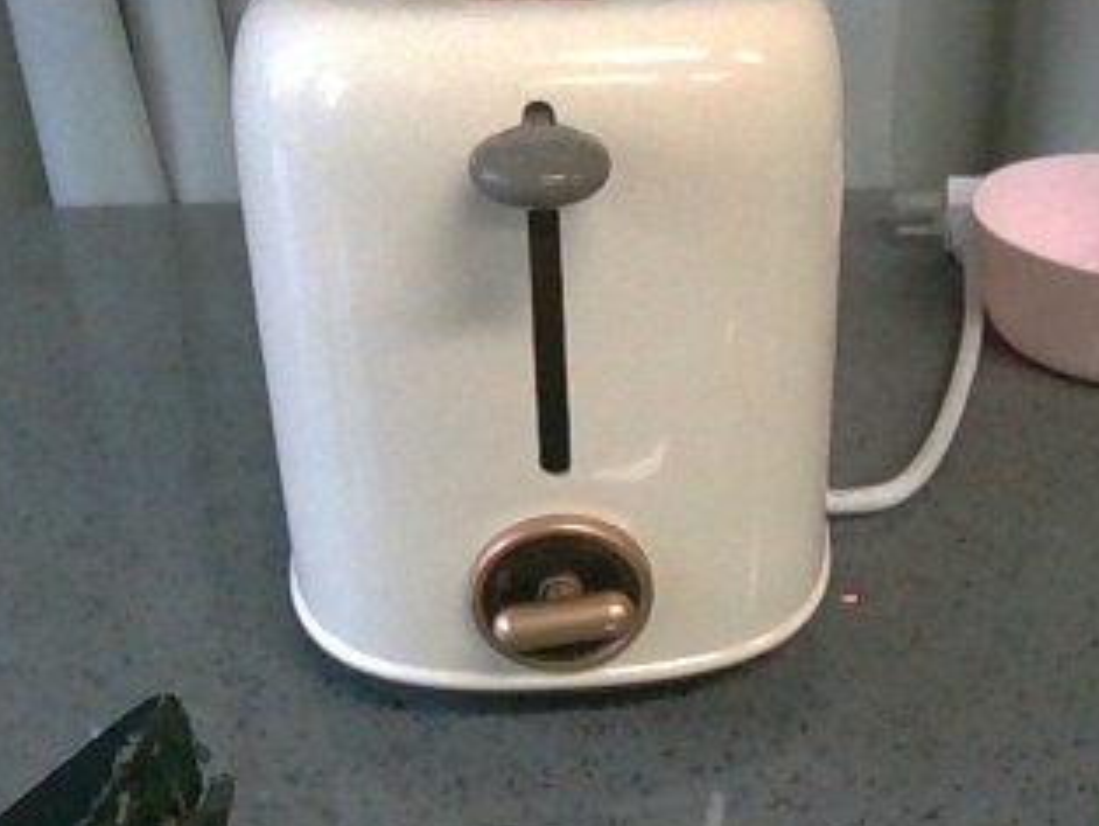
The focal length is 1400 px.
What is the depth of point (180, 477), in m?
0.420
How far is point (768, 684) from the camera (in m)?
0.335
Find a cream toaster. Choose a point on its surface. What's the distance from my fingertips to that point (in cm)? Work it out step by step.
Where the fingertips would meet: pixel (751, 714), depth ≈ 10.2 cm
Cream toaster: pixel (540, 187), depth ≈ 22.9 cm
Ahead = object depth − fingertip depth = 22.9 − 10.2 = 12.7 cm
Right of the fingertips ≈ -2.3 cm
Down from the fingertips ≈ -5.9 cm
Straight-line distance = √(ahead² + right² + down²) = √(12.7² + (-2.3)² + (-5.9)²) = 14.2 cm
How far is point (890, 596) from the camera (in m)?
0.366
